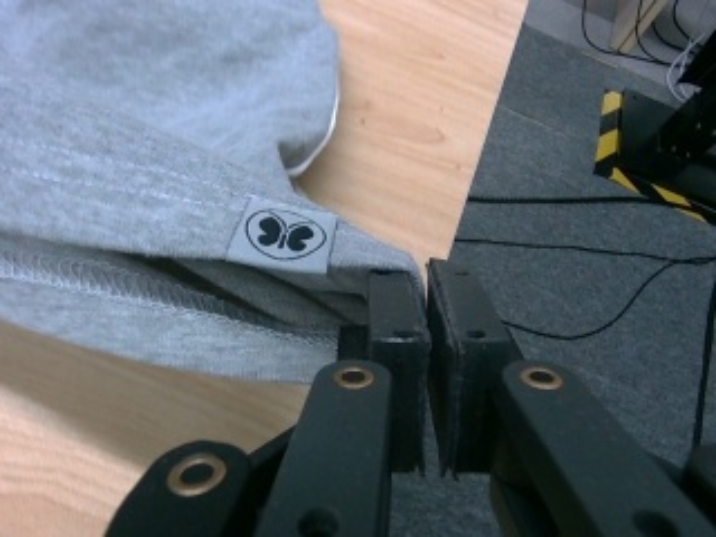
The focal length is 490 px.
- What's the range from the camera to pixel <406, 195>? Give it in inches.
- Looks like 9.3 inches.
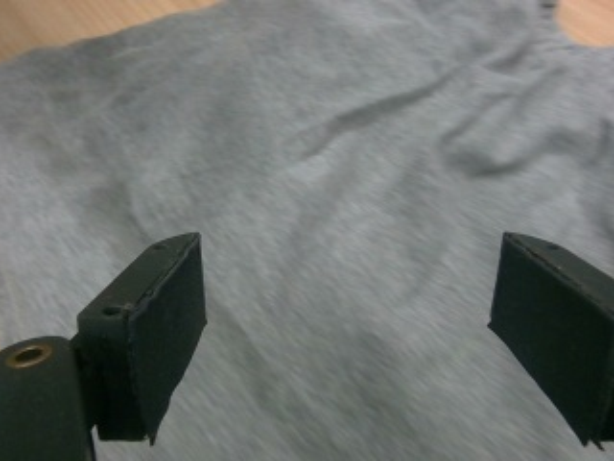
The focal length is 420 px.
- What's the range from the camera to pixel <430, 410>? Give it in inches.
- Looks like 6.1 inches.
